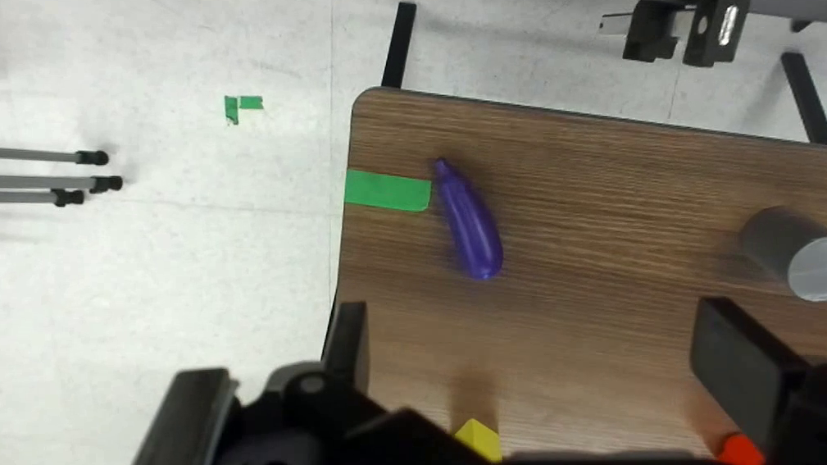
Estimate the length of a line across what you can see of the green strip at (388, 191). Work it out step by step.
True span ~ 6.2 cm
Endpoints: (345, 186), (430, 196)
Span in the image = sqrt((430 - 345)**2 + (196 - 186)**2) = 86 px
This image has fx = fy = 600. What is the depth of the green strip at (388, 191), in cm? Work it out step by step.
Depth = focal length * true span / span in the image = 600 * 6.2 / 86 = 43.3 cm
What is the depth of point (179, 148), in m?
1.140
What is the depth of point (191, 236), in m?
1.211
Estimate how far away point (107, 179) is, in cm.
113.0
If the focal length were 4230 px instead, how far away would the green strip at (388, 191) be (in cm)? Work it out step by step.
Depth = focal length * true span / span in the image = 4230 * 6.2 / 86 = 305.0 cm
